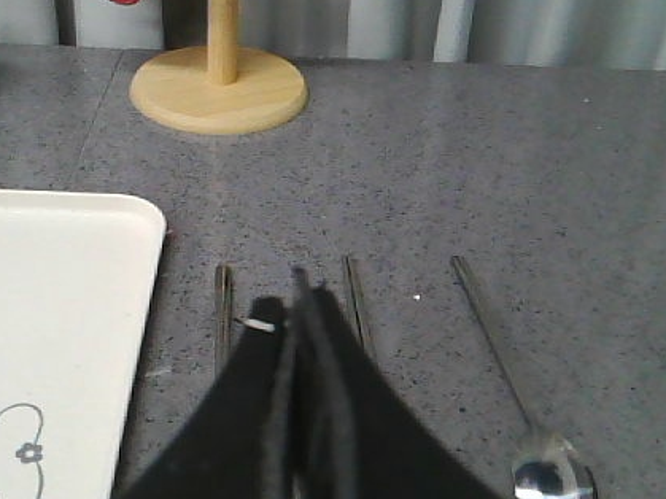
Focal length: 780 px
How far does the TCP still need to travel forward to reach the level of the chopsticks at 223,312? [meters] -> 0.277
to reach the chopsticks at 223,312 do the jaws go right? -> No.
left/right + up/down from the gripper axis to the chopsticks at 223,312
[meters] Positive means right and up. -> -0.038, -0.172
